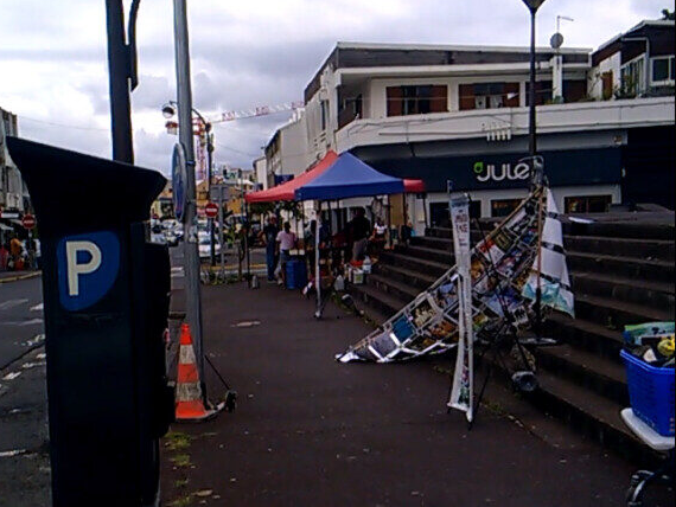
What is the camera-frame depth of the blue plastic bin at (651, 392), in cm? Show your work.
Edge pixels: (621, 350), (672, 436)
Real span across the view ≈ 45.6 cm
Apparent span = √((672 − 621)² + (436 − 350)²) = 100 px
Focal length ≈ 720 px
Distance = focal length × real span ÷ apparent span = 720 × 45.6 ÷ 100 = 328.3 cm
